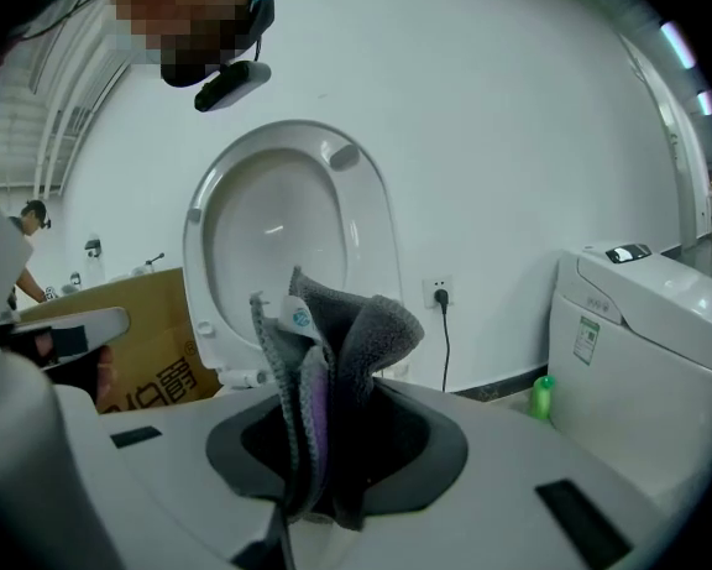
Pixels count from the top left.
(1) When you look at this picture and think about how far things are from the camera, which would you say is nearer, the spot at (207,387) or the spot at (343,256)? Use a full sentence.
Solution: Comparing how far the spot at (207,387) and the spot at (343,256) are from the camera, the nearer is the spot at (343,256).
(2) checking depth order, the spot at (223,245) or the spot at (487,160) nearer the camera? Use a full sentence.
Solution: Of the spot at (223,245) and the spot at (487,160), the shallower in depth is the spot at (223,245).
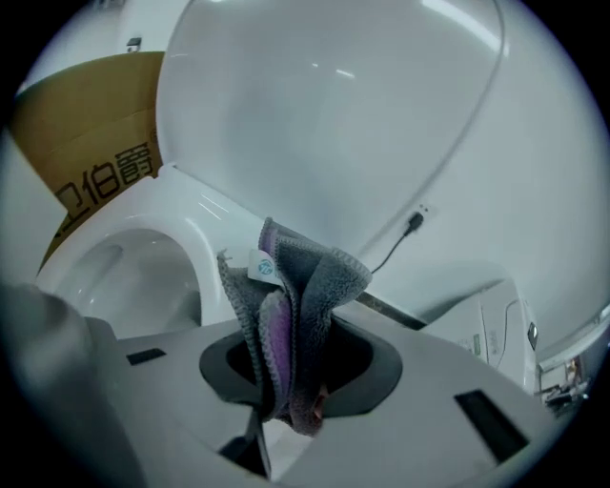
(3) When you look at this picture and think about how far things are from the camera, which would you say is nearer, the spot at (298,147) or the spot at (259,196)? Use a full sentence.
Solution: Comparing how far the spot at (298,147) and the spot at (259,196) are from the camera, the nearer is the spot at (298,147).
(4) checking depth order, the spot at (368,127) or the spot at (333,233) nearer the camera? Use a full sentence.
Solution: Of the spot at (368,127) and the spot at (333,233), the shallower in depth is the spot at (368,127).
